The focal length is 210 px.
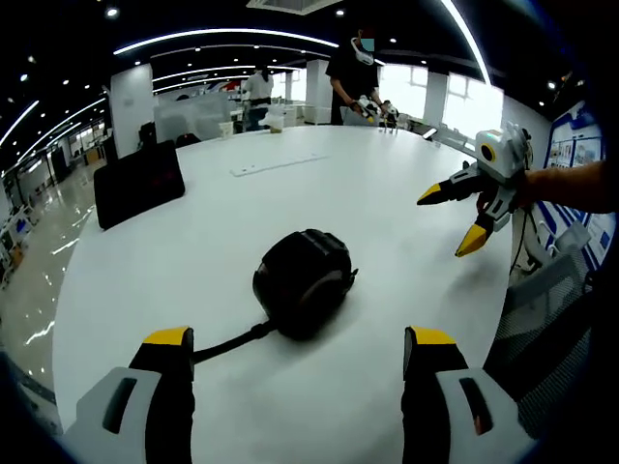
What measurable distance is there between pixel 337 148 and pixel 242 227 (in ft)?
1.95

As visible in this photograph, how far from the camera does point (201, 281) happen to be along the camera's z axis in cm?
22.3

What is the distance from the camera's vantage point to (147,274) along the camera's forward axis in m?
0.22

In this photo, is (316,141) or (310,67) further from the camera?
(310,67)

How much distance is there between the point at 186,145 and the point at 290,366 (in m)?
1.12

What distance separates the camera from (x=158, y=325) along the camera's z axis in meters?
0.17

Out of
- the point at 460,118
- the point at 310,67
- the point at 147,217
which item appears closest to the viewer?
the point at 147,217

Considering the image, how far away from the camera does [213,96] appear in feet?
2.84

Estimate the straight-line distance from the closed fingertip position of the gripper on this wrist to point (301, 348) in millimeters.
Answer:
71

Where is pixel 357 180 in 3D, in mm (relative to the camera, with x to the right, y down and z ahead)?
(130, -140, 484)

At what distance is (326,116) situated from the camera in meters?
4.95

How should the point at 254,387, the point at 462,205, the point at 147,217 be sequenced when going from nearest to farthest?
the point at 254,387 < the point at 147,217 < the point at 462,205

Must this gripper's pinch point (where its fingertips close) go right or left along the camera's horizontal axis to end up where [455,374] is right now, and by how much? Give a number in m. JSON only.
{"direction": "right", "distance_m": 0.057}

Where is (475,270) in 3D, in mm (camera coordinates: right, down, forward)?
(280, 56, 247)

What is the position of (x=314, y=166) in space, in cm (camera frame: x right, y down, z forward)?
(2.7, -19.5, 54.9)

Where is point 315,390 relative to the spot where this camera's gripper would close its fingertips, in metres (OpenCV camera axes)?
(0.006, 0.072, 0.022)

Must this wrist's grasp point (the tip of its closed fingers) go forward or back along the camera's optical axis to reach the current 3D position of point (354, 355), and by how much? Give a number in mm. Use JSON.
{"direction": "forward", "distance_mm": 49}

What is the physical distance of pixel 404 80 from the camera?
3.95 m

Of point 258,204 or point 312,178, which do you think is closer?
point 258,204

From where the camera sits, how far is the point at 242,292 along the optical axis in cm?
21.7

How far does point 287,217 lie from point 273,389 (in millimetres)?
258

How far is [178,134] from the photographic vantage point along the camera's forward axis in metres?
0.85

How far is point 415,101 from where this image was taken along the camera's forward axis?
4.05m

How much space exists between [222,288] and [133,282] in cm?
14.5

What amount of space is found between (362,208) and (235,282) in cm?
26.3

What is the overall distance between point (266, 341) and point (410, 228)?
0.966 feet

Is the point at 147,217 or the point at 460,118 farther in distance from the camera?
the point at 460,118
